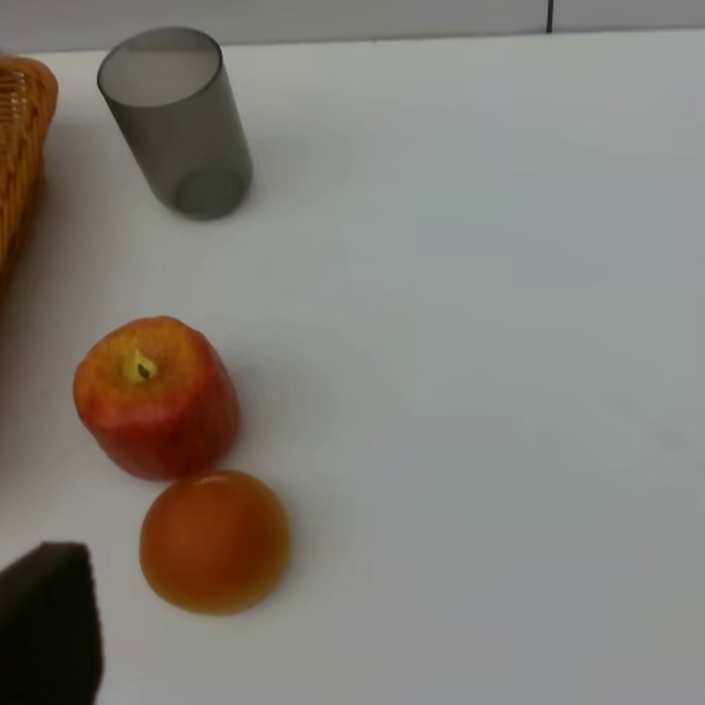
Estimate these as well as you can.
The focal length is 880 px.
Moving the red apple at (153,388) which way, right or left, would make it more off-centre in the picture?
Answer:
Left
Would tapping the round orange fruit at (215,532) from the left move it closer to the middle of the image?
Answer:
Yes
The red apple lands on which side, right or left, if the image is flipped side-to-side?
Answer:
Right
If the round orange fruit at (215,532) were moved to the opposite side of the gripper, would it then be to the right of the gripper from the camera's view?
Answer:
Yes
